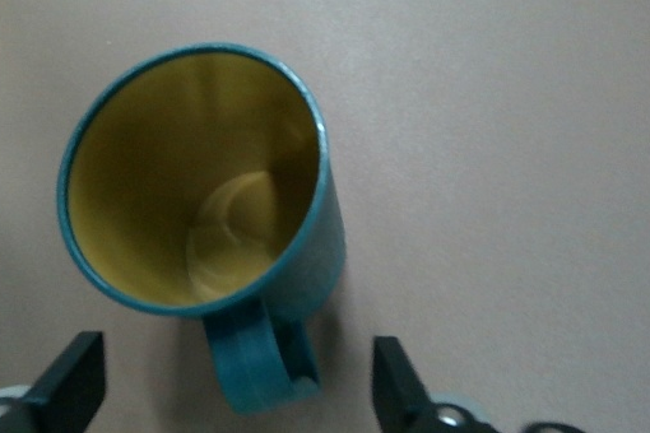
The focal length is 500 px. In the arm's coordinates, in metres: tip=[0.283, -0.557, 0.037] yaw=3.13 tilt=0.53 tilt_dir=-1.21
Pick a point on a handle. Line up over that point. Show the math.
Handle: at (264, 358)
Where the gripper would land: (267, 369)
Offset right in the image ≈ 0.019 m
Offset up in the image ≈ -0.001 m
Image right, in the arm's axes = (cos(yaw), sin(yaw)) = (cos(3.13), sin(3.13)) = (-1.000, 0.012)
Image up, in the arm's axes = (-sin(yaw), cos(yaw)) = (-0.012, -1.000)
Move = offset right × image right + offset up × image up = 0.019 × (-1.000, 0.012) + (-0.001) × (-0.012, -1.000) = (-0.019, 0.001) m
New position = tip + move = (0.283, -0.557) + (-0.019, 0.001) = (0.264, -0.556) m
Length of the move = √((-0.019)² + 0.001²) = 0.019 m
Lined up before moving (within 0.02 m)? 0.019 < 0.02, so yes
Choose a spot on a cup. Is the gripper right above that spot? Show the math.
Cup: at (199, 212)
Where the gripper would land: (267, 369)
Offset right in the image ≈ -0.031 m
Offset up in the image ≈ 0.070 m
Image right, in the arm's axes = (cos(yaw), sin(yaw)) = (cos(3.13), sin(3.13)) = (-1.000, 0.012)
Image up, in the arm's axes = (-sin(yaw), cos(yaw)) = (-0.012, -1.000)
Move = offset right × image right + offset up × image up = -0.031 × (-1.000, 0.012) + 0.070 × (-0.012, -1.000) = (0.030, -0.070) m
New position = tip + move = (0.283, -0.557) + (0.030, -0.070) = (0.313, -0.627) m
Length of the move = √(0.030² + (-0.070)²) = 0.076 m
Lined up (within 0.02 m)? 0.076 ≥ 0.02, so no
